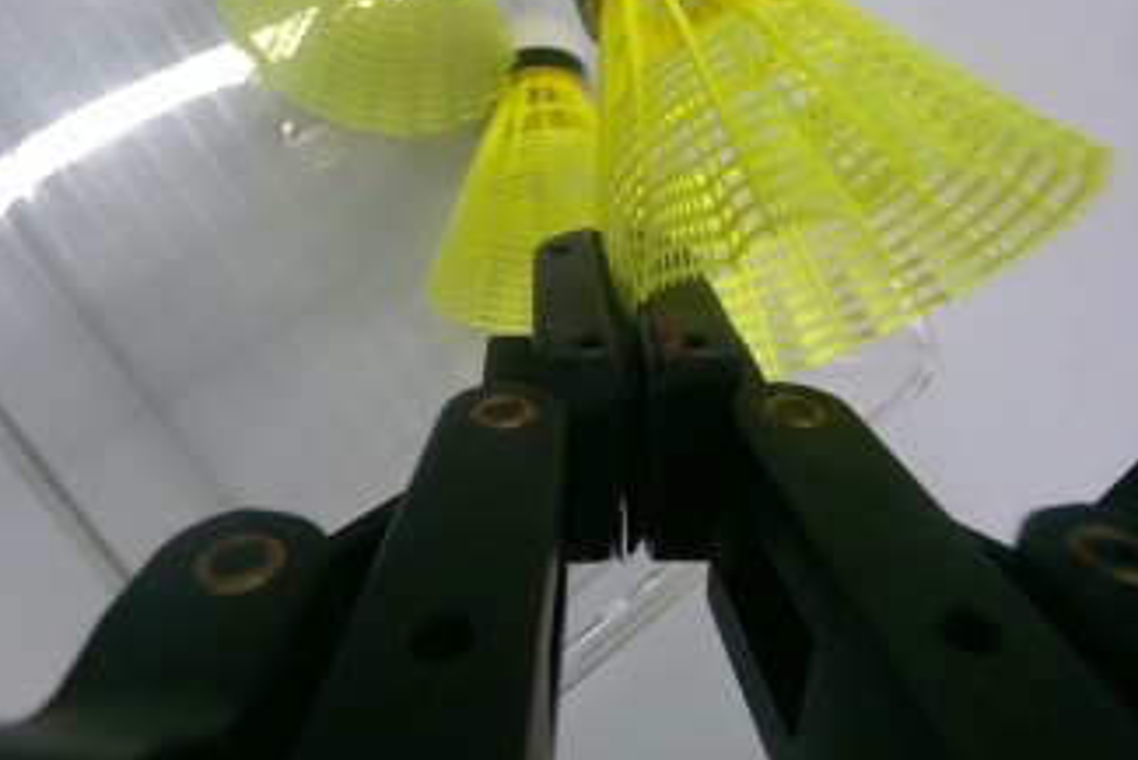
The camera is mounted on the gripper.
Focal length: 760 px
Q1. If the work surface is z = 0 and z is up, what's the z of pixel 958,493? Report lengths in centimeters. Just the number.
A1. 0.0

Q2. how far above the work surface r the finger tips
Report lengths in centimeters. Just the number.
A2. 11.3

